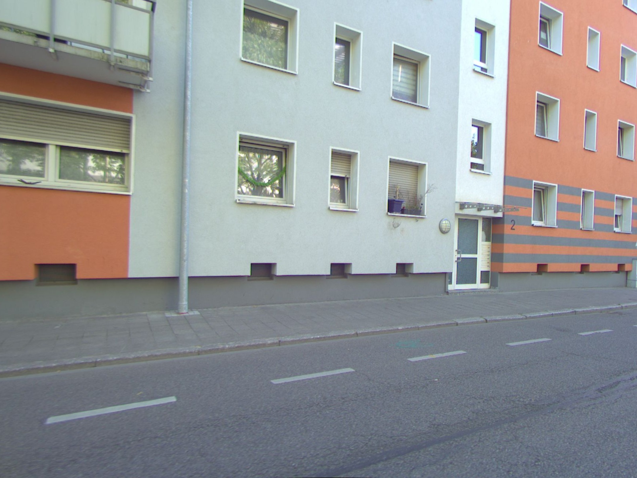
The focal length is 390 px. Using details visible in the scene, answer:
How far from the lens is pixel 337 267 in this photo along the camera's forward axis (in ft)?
31.0

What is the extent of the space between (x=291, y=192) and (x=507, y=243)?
285 inches

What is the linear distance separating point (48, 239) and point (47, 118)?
77.3 inches

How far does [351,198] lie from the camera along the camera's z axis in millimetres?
9286

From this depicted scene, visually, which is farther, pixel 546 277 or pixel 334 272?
pixel 546 277

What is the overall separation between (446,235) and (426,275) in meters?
1.19

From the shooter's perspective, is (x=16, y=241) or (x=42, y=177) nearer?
(x=16, y=241)

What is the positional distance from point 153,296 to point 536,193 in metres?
12.4

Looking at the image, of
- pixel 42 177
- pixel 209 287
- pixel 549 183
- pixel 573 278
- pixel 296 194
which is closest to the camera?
pixel 42 177

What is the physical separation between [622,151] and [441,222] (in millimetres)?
10599

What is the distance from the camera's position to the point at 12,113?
21.4 feet

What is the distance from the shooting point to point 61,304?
6765 mm

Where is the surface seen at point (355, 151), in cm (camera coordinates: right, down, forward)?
(87, -197, 923)

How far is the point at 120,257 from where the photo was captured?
7.00 m

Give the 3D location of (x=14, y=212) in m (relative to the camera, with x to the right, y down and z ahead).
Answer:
(-4.74, -0.40, 6.31)

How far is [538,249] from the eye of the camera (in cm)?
1255

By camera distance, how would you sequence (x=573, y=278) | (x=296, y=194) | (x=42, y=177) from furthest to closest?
(x=573, y=278), (x=296, y=194), (x=42, y=177)

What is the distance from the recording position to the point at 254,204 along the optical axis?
8.07 meters

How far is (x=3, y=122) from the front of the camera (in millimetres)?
6490

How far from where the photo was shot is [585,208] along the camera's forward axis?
1402 centimetres

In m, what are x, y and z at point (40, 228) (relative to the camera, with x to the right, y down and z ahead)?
(-4.45, -0.17, 6.46)

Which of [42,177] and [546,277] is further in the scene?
[546,277]

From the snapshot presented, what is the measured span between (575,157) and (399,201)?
7790 mm
